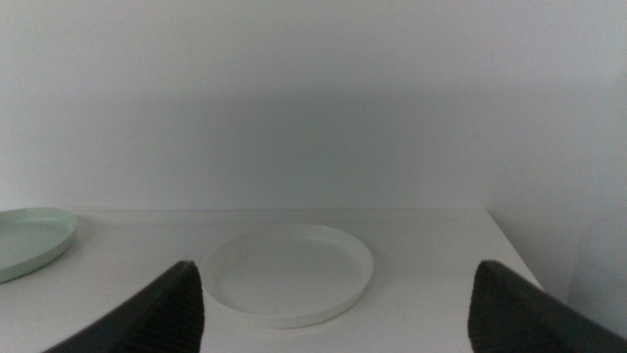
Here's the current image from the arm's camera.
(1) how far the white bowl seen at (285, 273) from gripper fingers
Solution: ~38.8 centimeters
